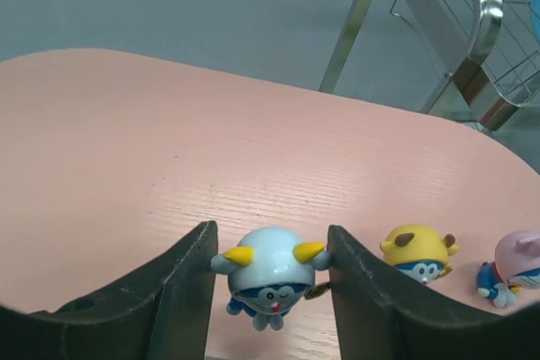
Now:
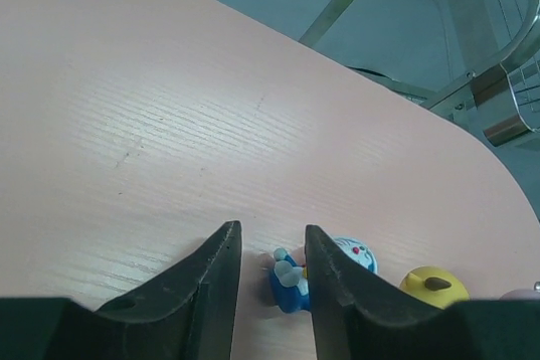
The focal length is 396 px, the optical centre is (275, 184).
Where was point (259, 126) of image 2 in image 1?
[255, 150]
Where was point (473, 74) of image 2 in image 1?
[449, 74]
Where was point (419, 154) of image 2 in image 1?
[404, 146]
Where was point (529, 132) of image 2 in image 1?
[517, 108]
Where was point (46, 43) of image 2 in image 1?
[94, 126]
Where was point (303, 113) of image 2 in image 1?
[291, 134]
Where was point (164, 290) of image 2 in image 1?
on the gripper
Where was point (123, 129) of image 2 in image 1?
[151, 170]
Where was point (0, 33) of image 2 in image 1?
[65, 126]
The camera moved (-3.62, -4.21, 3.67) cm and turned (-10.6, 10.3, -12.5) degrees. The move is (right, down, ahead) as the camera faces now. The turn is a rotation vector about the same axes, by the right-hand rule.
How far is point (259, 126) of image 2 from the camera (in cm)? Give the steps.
Same point in image 1: (255, 150)
Lens distortion: small
Without the rotation = (255, 150) rotated by (10.6, -10.3, 12.5) degrees = (197, 61)
Parallax in y = 61 − 126 = -65 px
Pixels from centre = 61 − 184 = -123 px
Depth = (focal length × move down − pixels from centre × move ahead) ÷ parallax = (396 × (-4.21) − (-123) × 3.67) ÷ (-65) = (-1667.16 − (-451.41)) ÷ (-65) = -1215.75 ÷ (-65) = 18.7 cm
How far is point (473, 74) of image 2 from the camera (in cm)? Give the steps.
Same point in image 1: (449, 74)
Lens distortion: small
Without the rotation = (449, 74) rotated by (10.6, -10.3, 12.5) degrees = (404, 35)
Parallax in x = 404 − 473 = -69 px
Pixels from centre = 404 − 275 = 129 px
Depth = (focal length × move right − pixels from centre × move ahead) ÷ parallax = (396 × (-3.62) − 129 × 3.67) ÷ (-69) = (-1433.52 − 473.43) ÷ (-69) = -1906.95 ÷ (-69) = 27.6 cm
